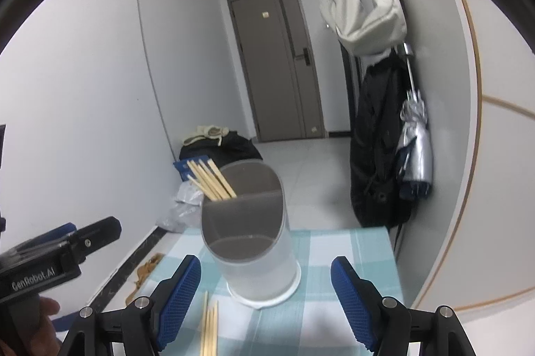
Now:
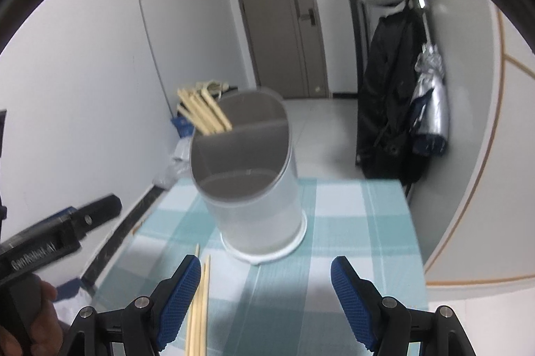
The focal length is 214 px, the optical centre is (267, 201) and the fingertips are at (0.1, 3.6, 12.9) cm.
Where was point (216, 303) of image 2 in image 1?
[224, 341]
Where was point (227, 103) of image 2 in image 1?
[230, 172]
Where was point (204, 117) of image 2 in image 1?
[211, 184]
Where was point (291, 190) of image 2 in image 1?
[287, 246]
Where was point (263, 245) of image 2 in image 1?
[264, 293]
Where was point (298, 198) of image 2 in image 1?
[293, 250]
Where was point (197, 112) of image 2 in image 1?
[204, 180]
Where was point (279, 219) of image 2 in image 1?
[277, 272]
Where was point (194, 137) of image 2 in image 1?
[203, 204]
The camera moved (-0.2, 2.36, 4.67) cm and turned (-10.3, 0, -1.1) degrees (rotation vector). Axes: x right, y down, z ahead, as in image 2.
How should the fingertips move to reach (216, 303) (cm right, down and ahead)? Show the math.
Match in image 1: (224, 341)
Lens distortion: too large to triangulate
Estimated depth ~ 22.0 cm
Right of the camera ~ -5.8 cm
Down from the camera ~ 11.6 cm
Offset = (right, down, depth) - fingertips = (-5.8, 11.6, 22.0) - (0.1, 3.6, 12.9) = (-5.9, 8.0, 9.1) cm
Between the fingers? no
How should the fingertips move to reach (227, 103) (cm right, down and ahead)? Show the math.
Match in image 1: (230, 172)
Lens distortion: too large to triangulate
Estimated depth ~ 23.2 cm
Right of the camera ~ -4.8 cm
Down from the camera ~ -11.7 cm
Offset = (right, down, depth) - fingertips = (-4.8, -11.7, 23.2) - (0.1, 3.6, 12.9) = (-4.9, -15.3, 10.3) cm
Between the fingers? no
